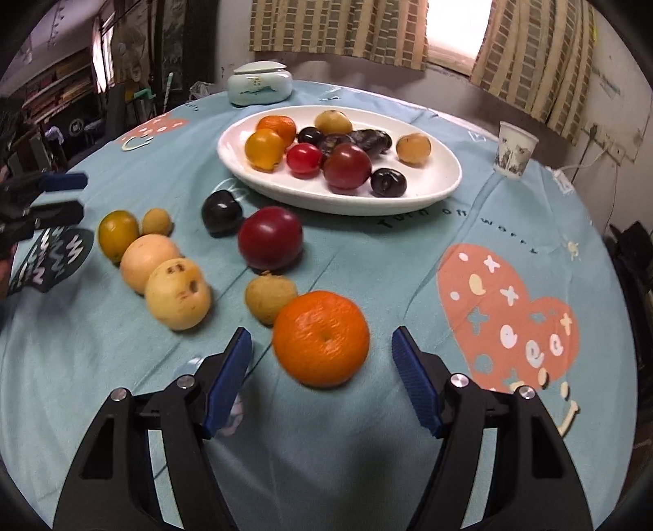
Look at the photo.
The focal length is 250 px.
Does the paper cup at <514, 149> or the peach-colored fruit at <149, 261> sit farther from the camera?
the paper cup
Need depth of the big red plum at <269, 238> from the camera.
137 mm
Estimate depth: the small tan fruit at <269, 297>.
123 mm
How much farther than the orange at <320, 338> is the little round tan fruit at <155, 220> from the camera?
60 mm
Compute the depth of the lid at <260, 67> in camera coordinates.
364 mm
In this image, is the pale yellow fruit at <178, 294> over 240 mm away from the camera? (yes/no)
no
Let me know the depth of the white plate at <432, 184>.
228 mm
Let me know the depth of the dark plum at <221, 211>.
164 mm
